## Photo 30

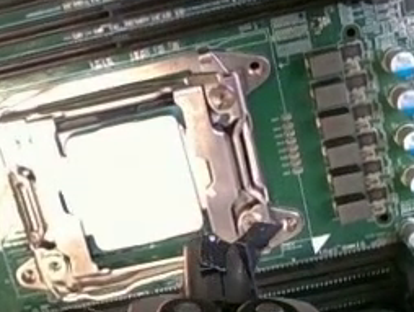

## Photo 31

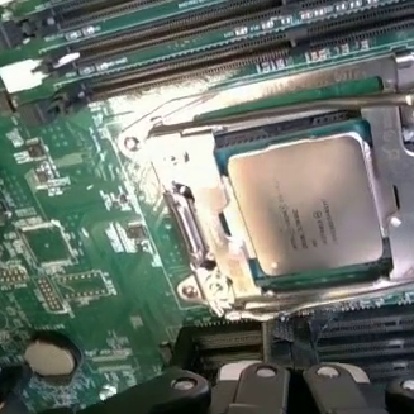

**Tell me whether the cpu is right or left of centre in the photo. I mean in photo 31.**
right

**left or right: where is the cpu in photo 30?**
left

